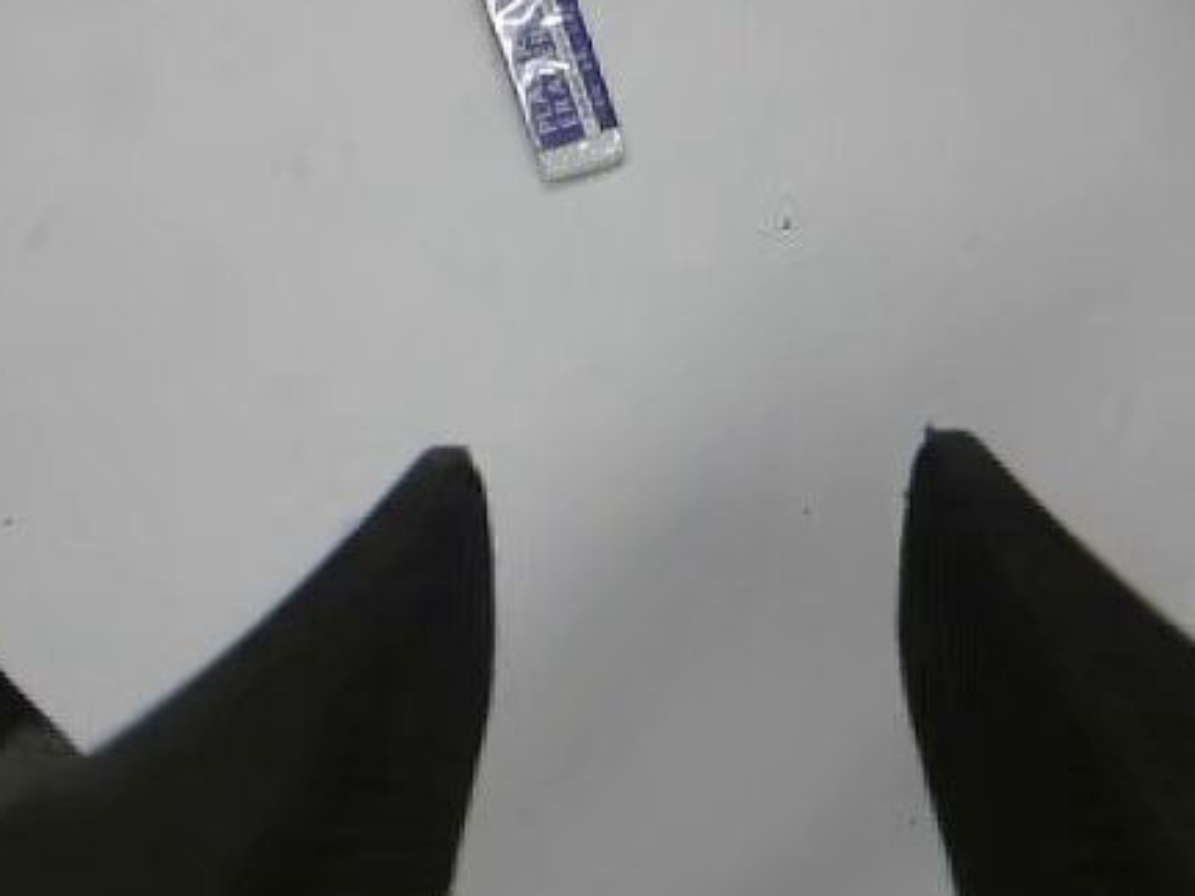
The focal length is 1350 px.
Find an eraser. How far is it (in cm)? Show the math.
Location: (551, 62)
Edge pixels: (509, 77), (593, 48)
Size in the image = sqrt((593 - 509)^2 + (77 - 48)^2) = 89 px
Real size: about 1.9 cm
Depth = focal length * real size / size in the image = 1350 * 1.9 / 89 = 28.8 cm
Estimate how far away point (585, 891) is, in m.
0.30
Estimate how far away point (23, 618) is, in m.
0.28
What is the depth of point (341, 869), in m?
0.07
